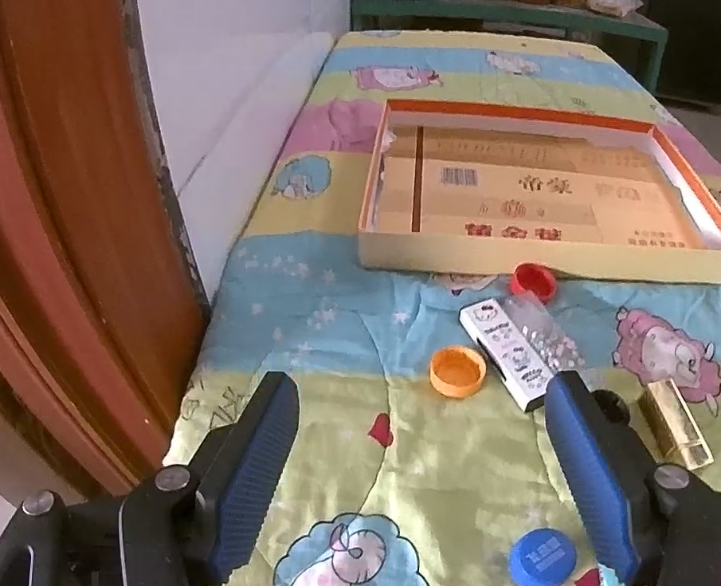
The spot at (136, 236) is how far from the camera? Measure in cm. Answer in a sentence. The spot at (136, 236) lies at roughly 23.5 cm from the camera.
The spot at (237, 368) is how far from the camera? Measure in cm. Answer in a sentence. The spot at (237, 368) lies at roughly 28.1 cm from the camera.
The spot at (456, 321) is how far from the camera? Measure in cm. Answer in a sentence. The spot at (456, 321) lies at roughly 30.0 cm from the camera.
